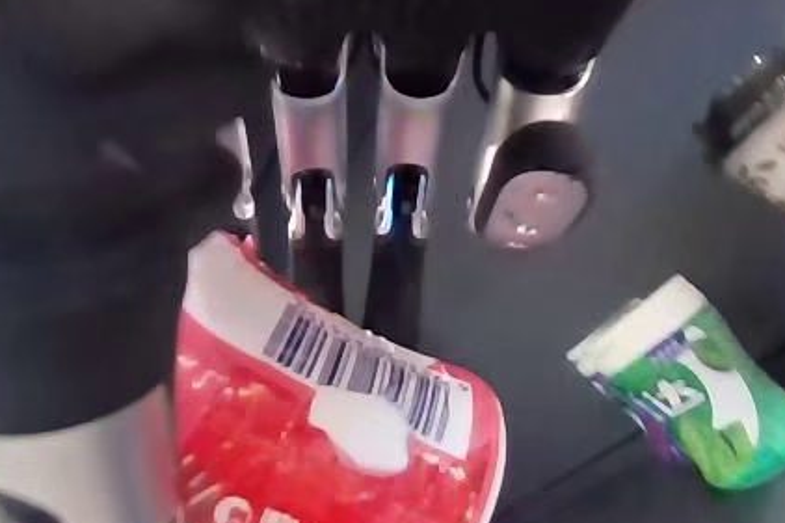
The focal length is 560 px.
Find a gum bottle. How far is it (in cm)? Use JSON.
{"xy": [698, 384], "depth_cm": 28.2}
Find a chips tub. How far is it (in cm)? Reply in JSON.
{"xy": [335, 471], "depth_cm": 10.5}
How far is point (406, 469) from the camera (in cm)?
10.7
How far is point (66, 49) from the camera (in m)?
0.044
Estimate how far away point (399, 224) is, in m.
0.151
